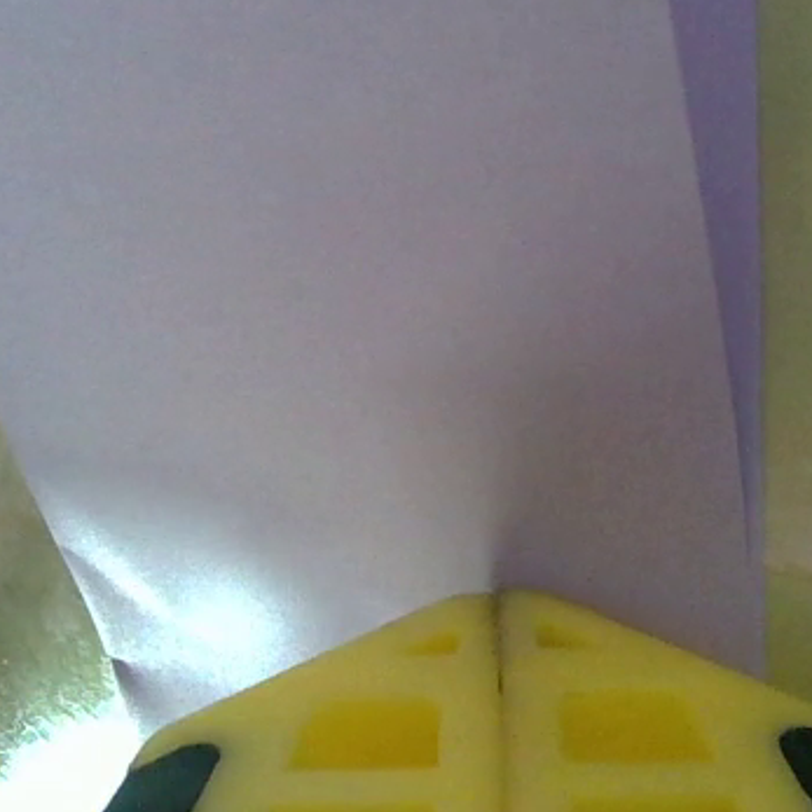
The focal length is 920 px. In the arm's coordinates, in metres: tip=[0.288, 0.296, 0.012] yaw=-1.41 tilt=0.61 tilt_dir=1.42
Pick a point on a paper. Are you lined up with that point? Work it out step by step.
Paper: at (244, 40)
Going straight down, the gripper lands at: (502, 630)
Offset right in the picture ≈ -0.026 m
Offset up in the picture ≈ 0.060 m
Picture right, in the arm's axes = (cos(yaw), sin(yaw)) = (cos(-1.41), sin(-1.41)) = (0.160, -0.987)
Picture up, in the arm's axes = (-sin(yaw), cos(yaw)) = (0.987, 0.160)
Move = offset right · picture right + offset up · picture up = -0.026 · (0.160, -0.987) + 0.060 · (0.987, 0.160) = (0.055, 0.035) m
New position = tip + move = (0.288, 0.296) + (0.055, 0.035) = (0.343, 0.331) m
Distance to move = √(0.055² + 0.035²) = 0.065 m
Lined up (within 0.02 m)? 0.065 ≥ 0.02, so no
